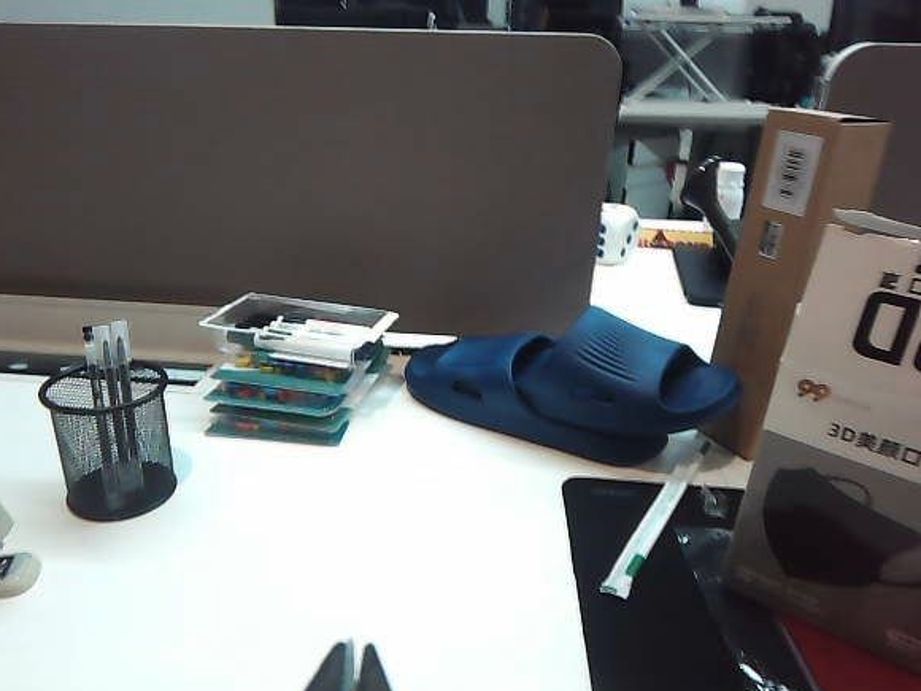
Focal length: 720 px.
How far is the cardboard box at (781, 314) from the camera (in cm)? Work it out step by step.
Actual size ≈ 29.6 cm
Edge pixels: (748, 456), (830, 113)
Size in pixels = √((830 - 748)² + (456 - 113)²) = 353 px
Distance from the camera = focal length × actual size / size in pixels = 720 × 29.6 / 353 = 60.4 cm
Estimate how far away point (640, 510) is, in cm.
58.2
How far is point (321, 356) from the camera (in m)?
0.69
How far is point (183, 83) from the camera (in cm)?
75.9
